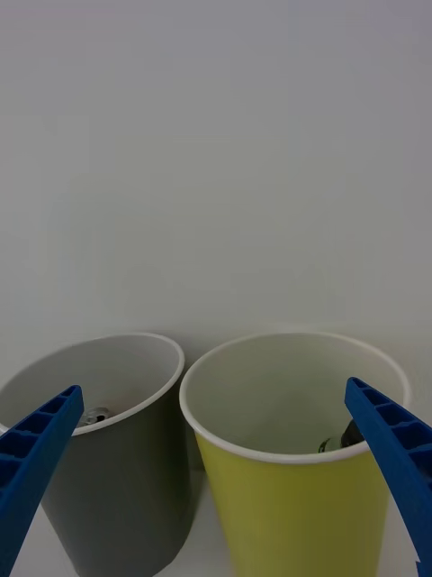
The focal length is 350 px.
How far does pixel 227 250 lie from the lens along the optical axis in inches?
16.25

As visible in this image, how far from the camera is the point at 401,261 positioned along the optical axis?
14.47 inches

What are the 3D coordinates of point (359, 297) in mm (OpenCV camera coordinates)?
(160, 9, 389)

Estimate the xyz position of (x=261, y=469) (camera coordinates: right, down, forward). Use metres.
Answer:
(0.034, 0.130, 0.254)

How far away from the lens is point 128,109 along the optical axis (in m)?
0.389

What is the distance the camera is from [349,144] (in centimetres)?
34.8

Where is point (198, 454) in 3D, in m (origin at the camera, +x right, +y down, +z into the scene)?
(-0.024, 0.247, 0.525)

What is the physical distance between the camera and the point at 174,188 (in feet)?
1.332

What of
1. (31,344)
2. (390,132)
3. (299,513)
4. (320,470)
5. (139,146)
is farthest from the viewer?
(31,344)

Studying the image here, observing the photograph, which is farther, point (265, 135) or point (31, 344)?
point (31, 344)

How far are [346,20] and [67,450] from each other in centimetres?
45.6

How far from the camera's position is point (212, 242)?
1.360 ft

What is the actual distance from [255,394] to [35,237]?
0.355m

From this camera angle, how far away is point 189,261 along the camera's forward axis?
42.9cm

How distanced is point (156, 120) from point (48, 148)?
146 mm

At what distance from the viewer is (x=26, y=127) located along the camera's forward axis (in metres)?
0.426

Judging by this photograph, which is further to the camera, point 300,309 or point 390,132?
point 300,309

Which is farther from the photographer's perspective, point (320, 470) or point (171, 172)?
point (171, 172)

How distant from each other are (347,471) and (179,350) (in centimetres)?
22.2

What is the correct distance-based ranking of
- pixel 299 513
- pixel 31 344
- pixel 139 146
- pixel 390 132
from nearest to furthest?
pixel 299 513
pixel 390 132
pixel 139 146
pixel 31 344

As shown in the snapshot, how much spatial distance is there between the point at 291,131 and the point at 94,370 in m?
0.374

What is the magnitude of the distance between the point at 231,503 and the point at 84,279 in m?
0.326

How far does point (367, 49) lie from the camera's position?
31.9 centimetres
